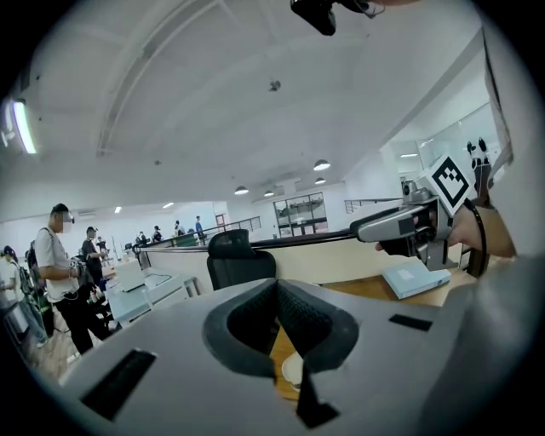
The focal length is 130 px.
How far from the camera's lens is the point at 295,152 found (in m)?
4.737

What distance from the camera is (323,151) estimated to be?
467.2 cm

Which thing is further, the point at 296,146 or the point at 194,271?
the point at 296,146

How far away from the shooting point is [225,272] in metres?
0.801

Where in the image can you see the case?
[293,371]

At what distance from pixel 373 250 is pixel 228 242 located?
86.3cm

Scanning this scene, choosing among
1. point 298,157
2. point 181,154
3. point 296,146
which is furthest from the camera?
point 298,157

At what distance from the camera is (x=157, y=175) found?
2928 millimetres

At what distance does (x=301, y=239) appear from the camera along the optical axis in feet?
2.552

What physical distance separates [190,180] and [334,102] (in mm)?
4973

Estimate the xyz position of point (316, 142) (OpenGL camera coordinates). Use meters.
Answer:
(1.518, 2.713, -4.205)

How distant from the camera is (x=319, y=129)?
3.464 meters

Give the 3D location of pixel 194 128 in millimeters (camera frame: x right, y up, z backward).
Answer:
(-1979, 2191, -2499)

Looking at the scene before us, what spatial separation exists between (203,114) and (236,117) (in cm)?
75.4

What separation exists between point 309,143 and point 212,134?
3.255 m

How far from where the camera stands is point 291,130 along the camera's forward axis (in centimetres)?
346.5

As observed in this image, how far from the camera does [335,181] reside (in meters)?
6.118

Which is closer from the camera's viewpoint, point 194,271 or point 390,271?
point 390,271
